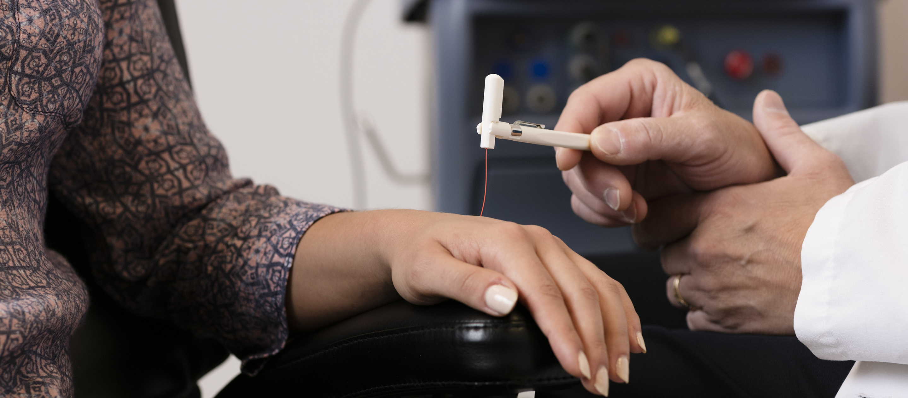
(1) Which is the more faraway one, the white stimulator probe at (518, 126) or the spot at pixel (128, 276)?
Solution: The spot at pixel (128, 276).
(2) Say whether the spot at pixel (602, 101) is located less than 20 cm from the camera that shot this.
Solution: Nope.
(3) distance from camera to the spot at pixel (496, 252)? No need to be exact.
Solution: 32 cm.
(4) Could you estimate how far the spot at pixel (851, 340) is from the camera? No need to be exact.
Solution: 37 cm.
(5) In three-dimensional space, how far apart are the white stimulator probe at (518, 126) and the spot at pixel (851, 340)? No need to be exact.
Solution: 20 cm.
